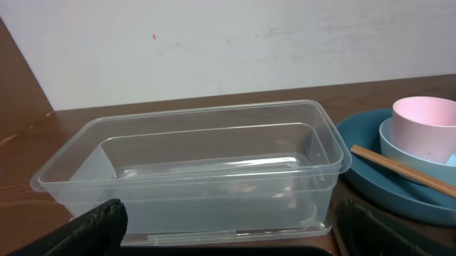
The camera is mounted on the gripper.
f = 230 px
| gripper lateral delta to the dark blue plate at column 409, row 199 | right: 7.1in |
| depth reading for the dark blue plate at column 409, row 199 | 9.0in |
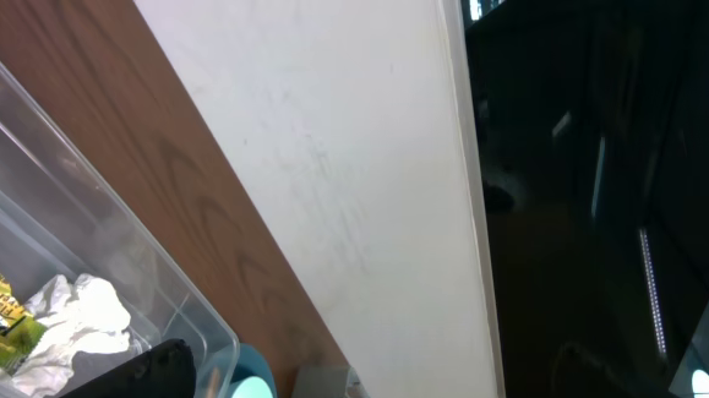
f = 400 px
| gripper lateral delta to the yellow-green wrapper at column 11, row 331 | left: 10.0in |
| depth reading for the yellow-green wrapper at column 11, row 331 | 11.0in |
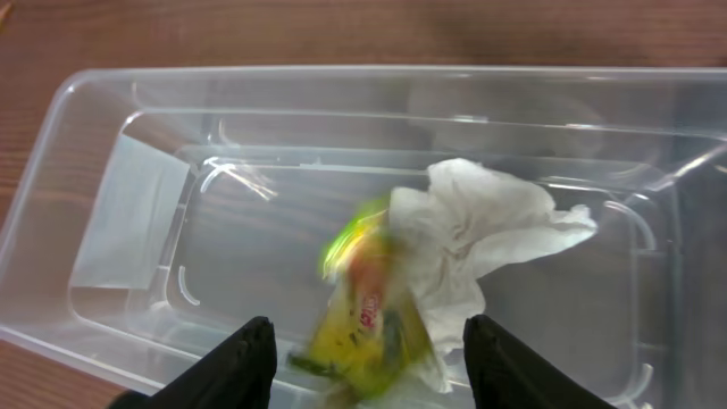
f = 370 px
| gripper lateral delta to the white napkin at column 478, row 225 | right: 2.2in |
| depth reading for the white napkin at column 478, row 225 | 7.3in |
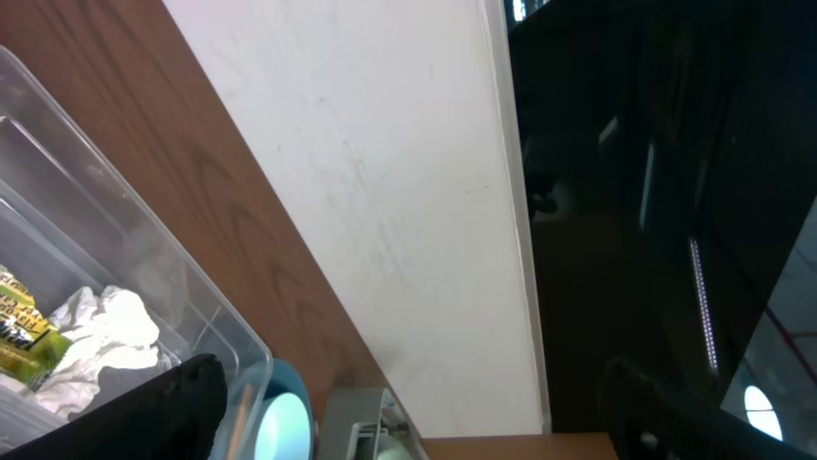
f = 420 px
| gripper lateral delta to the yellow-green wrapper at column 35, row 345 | left: 10.0in |
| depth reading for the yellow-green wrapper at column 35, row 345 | 11.0in |
